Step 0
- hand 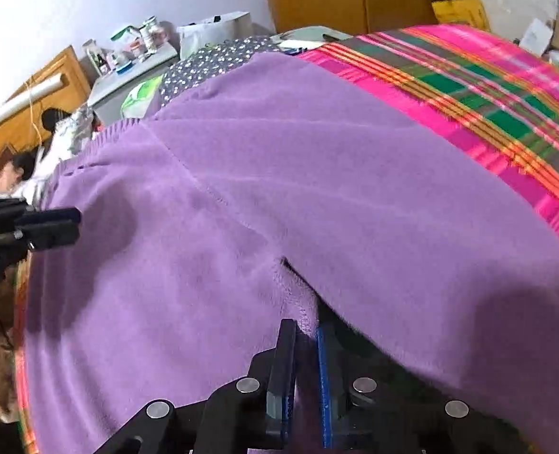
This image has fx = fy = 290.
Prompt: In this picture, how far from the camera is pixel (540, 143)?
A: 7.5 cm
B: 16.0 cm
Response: B: 16.0 cm

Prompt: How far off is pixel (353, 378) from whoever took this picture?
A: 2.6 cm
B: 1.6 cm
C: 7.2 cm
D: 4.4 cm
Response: C: 7.2 cm

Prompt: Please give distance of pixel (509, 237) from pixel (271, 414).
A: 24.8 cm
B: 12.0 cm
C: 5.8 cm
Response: B: 12.0 cm

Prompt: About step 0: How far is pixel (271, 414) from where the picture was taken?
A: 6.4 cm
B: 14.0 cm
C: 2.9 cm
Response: A: 6.4 cm

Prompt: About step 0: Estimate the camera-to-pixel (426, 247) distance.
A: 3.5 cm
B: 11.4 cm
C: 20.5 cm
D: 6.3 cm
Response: B: 11.4 cm

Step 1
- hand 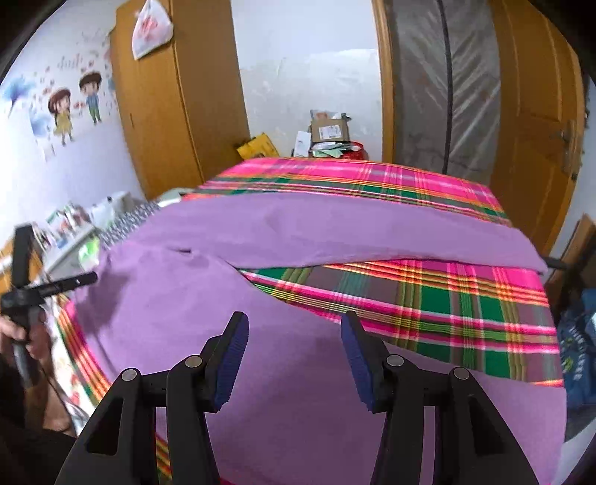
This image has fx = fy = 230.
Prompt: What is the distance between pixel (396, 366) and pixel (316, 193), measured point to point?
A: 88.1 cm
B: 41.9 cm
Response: B: 41.9 cm

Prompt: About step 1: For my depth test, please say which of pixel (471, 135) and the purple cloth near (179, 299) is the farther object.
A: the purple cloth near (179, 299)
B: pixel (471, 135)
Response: B: pixel (471, 135)

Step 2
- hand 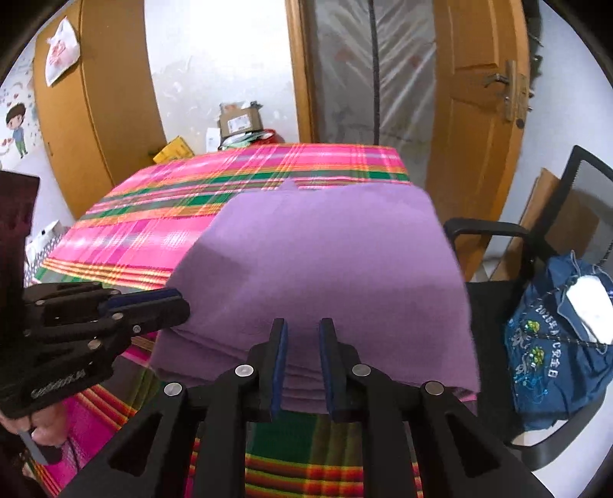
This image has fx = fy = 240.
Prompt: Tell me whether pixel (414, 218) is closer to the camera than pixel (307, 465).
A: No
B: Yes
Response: A: No

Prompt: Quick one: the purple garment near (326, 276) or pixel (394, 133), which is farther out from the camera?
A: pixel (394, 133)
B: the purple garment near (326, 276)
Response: A: pixel (394, 133)

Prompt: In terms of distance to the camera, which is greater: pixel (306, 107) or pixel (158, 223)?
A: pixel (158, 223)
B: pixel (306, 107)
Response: B: pixel (306, 107)

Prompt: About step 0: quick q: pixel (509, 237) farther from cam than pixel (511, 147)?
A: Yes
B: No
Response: B: No

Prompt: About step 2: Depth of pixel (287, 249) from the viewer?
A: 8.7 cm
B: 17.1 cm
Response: B: 17.1 cm

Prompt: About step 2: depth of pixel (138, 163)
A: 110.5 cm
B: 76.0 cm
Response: A: 110.5 cm

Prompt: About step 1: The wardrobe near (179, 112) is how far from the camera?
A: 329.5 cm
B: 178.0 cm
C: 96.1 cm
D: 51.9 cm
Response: C: 96.1 cm

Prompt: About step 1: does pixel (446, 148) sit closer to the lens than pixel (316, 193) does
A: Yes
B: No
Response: B: No

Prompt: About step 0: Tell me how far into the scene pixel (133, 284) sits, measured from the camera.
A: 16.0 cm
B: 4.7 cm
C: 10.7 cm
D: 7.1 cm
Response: A: 16.0 cm

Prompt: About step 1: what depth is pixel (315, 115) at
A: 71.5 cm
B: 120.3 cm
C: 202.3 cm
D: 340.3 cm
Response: B: 120.3 cm

